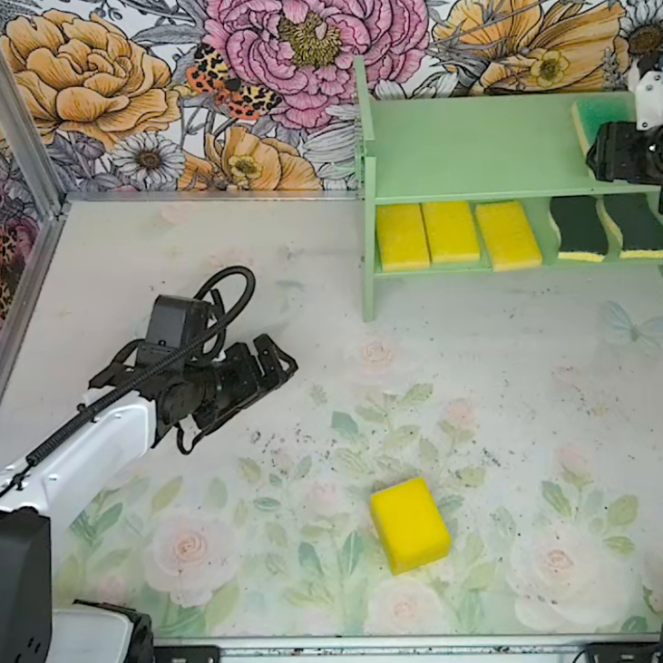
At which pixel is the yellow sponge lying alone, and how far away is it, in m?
(414, 532), 0.823 m
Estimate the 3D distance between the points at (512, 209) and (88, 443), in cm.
70.2
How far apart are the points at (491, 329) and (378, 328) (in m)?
0.174
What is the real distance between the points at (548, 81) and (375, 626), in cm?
83.5
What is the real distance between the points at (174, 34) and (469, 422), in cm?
71.9
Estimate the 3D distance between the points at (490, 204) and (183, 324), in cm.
52.4
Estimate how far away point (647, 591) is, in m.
0.818
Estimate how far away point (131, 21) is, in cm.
102.3
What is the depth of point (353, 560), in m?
0.838
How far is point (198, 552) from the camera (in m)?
0.848
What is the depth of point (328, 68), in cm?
108.8
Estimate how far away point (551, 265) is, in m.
0.982
